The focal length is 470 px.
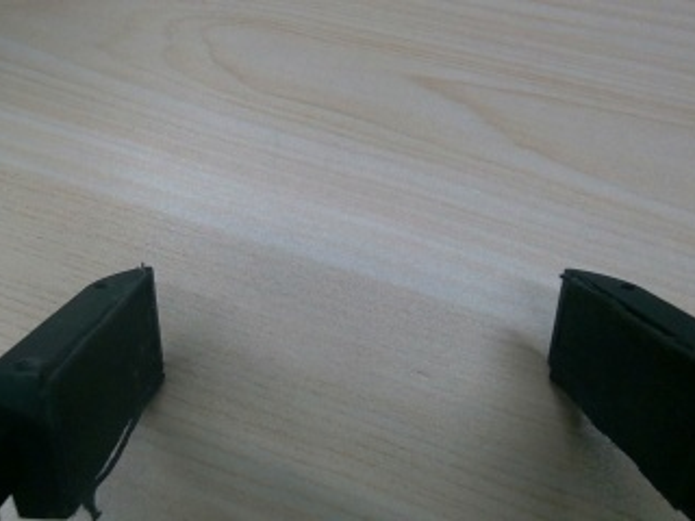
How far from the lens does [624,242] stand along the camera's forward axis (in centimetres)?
12.0

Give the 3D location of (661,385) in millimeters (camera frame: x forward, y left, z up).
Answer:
(68, -43, -17)

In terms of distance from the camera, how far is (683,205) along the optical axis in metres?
0.127

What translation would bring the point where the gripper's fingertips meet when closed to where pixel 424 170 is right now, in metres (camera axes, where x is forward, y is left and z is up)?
(0.015, -0.020, 0.030)

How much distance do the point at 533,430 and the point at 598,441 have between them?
13 mm

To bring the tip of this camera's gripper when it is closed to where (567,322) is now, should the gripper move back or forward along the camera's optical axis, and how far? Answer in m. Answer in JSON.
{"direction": "back", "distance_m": 0.027}

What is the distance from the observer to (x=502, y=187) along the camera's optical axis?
0.126 meters

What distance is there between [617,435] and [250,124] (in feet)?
0.363

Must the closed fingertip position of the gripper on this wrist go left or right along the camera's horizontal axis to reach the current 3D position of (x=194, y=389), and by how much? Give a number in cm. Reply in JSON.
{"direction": "left", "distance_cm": 3.3}

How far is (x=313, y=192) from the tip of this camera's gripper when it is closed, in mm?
28

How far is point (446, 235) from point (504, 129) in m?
0.041

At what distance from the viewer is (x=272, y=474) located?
3.52 inches

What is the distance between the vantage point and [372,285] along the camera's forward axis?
0.362 feet

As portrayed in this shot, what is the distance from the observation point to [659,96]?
5.76 inches

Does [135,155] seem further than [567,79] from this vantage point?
No

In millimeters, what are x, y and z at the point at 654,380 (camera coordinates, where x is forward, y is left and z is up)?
(69, -43, -17)

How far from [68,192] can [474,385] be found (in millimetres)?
110

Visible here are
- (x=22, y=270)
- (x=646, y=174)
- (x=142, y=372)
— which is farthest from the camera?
(x=646, y=174)

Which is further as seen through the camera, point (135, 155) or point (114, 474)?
point (135, 155)

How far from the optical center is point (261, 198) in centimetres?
12.0

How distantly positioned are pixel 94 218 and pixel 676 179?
0.499ft

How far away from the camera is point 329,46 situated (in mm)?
150

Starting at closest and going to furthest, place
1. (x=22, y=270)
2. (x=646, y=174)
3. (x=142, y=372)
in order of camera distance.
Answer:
1. (x=142, y=372)
2. (x=22, y=270)
3. (x=646, y=174)

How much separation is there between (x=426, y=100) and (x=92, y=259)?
101mm

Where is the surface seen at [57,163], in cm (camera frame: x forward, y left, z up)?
(12.2, 7.9, 2.6)

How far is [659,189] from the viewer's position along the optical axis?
129 mm

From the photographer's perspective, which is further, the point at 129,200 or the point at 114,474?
the point at 129,200
